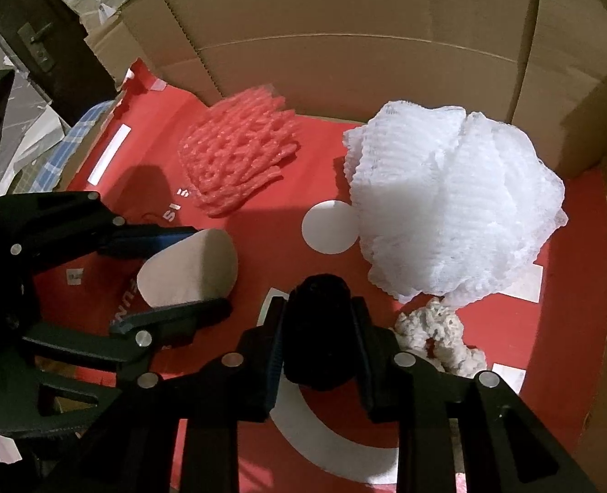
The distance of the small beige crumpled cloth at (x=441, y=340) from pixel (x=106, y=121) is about 274 mm.
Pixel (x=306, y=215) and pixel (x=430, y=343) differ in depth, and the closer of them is pixel (x=430, y=343).
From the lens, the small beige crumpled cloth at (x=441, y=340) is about 98 mm away.
